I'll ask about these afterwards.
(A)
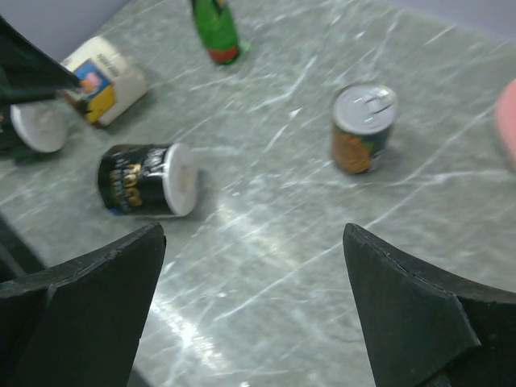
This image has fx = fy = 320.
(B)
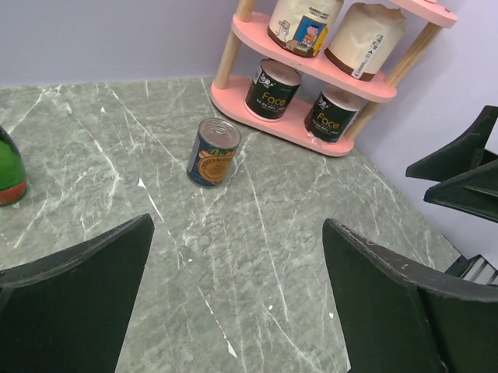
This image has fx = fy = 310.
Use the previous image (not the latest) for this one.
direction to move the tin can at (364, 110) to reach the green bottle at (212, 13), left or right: left
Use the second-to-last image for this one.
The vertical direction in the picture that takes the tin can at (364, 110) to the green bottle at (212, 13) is up.
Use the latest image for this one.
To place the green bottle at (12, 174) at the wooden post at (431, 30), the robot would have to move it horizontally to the right in the image.
